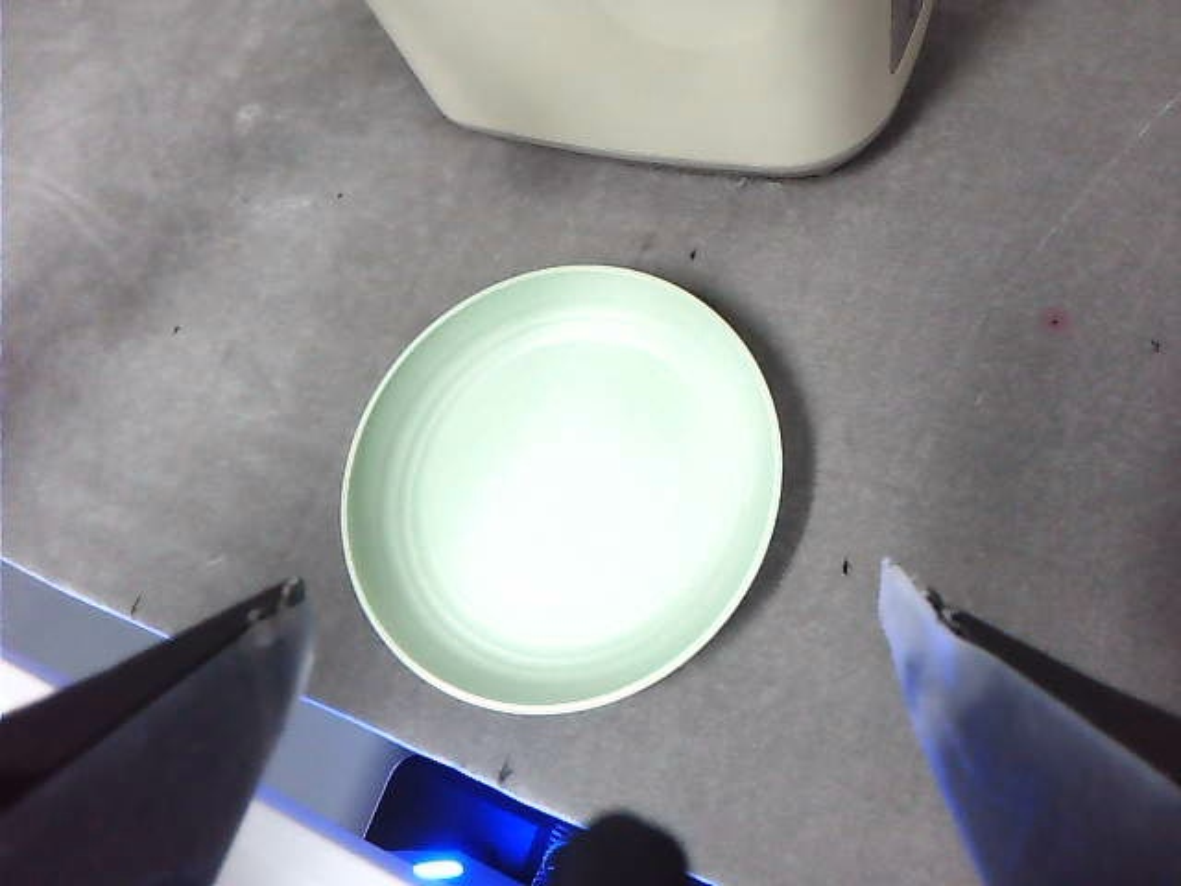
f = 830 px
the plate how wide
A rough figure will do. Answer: The width across the plate works out to 20 centimeters.
